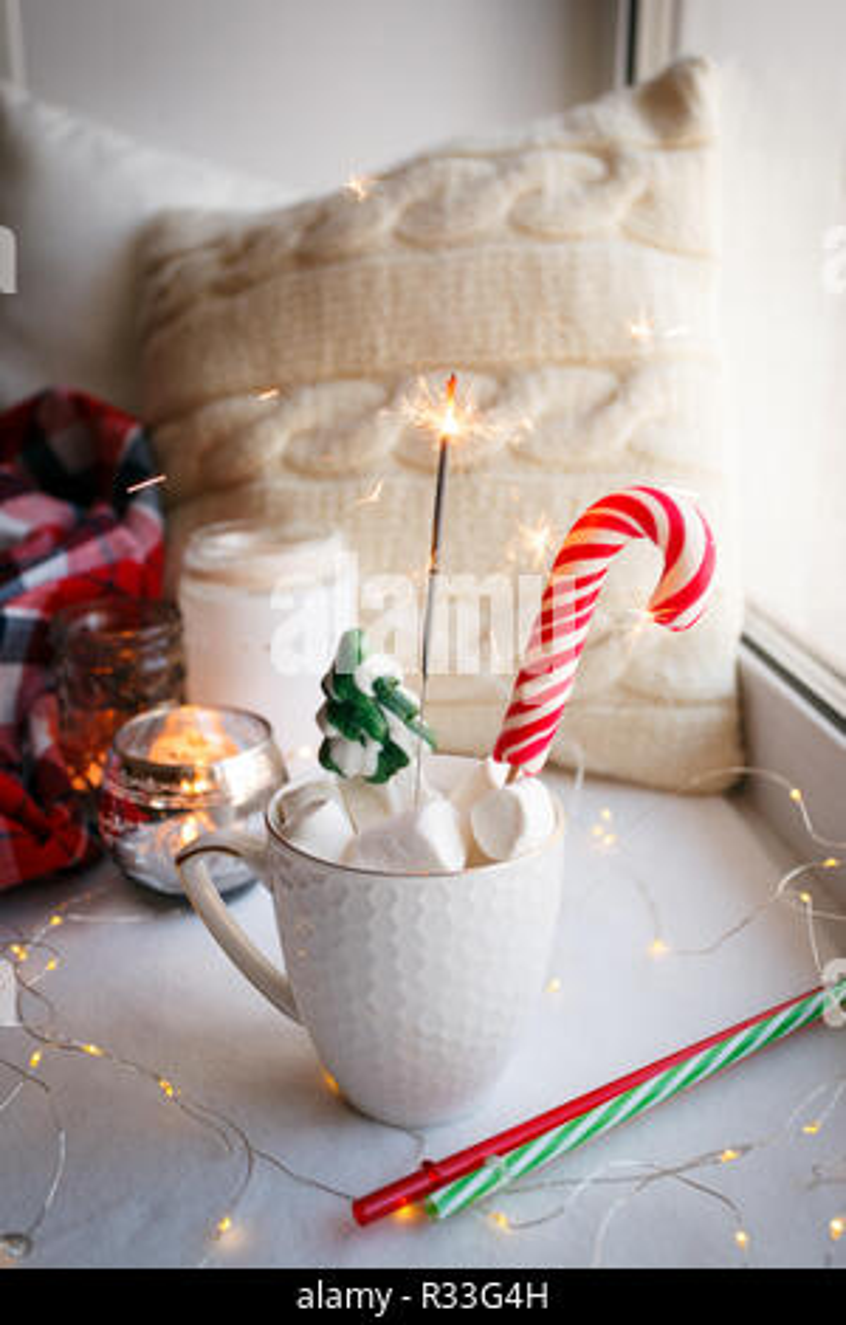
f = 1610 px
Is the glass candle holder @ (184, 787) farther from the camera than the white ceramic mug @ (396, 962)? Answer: Yes
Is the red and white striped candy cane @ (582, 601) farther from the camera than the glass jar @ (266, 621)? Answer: No
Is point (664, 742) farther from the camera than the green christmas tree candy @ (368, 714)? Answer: Yes
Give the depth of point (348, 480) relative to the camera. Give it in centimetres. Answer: 83.0 cm
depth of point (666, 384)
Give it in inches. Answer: 31.2 in
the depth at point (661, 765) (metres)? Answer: 0.811 m
